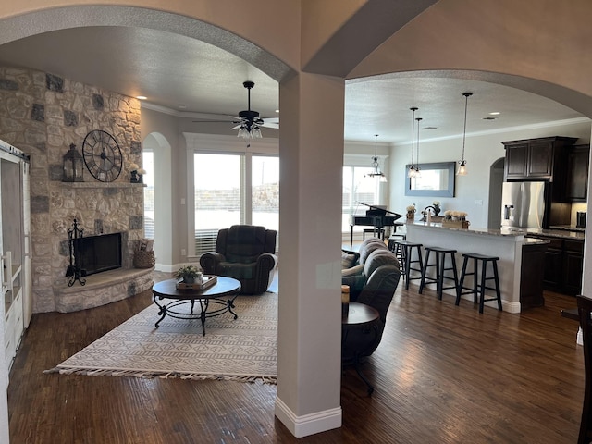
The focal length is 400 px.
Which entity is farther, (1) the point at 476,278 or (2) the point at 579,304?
(1) the point at 476,278

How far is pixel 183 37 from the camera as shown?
3.62 m

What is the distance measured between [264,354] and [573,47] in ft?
12.9

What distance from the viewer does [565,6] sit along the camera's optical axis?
3.43 m

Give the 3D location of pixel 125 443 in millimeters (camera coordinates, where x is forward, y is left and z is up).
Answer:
(2514, 1076, -1396)

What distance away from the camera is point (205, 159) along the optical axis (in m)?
7.90

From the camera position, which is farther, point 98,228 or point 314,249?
point 98,228

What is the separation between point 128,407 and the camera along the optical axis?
2.95m

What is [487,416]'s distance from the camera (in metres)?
2.85

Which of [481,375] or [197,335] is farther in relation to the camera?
[197,335]

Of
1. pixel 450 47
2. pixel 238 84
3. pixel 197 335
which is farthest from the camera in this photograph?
pixel 238 84

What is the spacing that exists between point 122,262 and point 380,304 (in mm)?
4427

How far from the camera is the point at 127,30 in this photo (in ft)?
11.4

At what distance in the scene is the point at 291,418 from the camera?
2639mm

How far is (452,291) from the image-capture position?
6160 millimetres

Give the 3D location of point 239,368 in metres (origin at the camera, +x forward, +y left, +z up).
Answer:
(3.59, 0.51, -1.32)

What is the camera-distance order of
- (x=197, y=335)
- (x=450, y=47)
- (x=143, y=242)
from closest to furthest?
(x=450, y=47) < (x=197, y=335) < (x=143, y=242)

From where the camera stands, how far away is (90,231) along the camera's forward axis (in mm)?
5645

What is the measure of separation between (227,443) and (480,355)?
264 cm

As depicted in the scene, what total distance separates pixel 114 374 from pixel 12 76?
3.82 m

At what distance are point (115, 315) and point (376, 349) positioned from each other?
3255 mm

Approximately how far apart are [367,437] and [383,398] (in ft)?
1.80

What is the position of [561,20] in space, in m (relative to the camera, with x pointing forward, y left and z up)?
(3.42, -2.27, 1.72)
